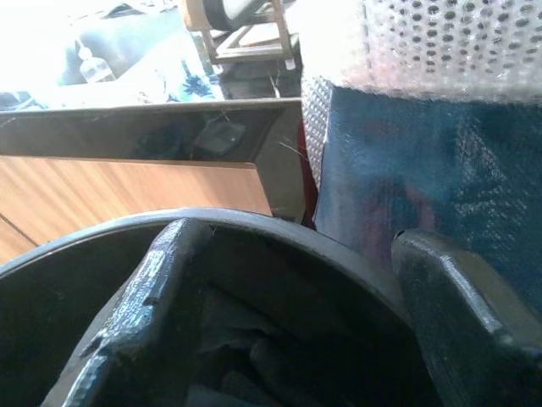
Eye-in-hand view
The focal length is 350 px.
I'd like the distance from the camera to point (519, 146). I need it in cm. 19.1 centimeters
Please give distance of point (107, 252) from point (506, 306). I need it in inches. 6.2 inches
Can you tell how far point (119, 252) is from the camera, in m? 0.161 meters
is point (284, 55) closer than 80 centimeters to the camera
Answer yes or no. yes
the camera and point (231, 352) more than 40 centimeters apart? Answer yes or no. no
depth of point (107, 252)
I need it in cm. 16.2 centimeters
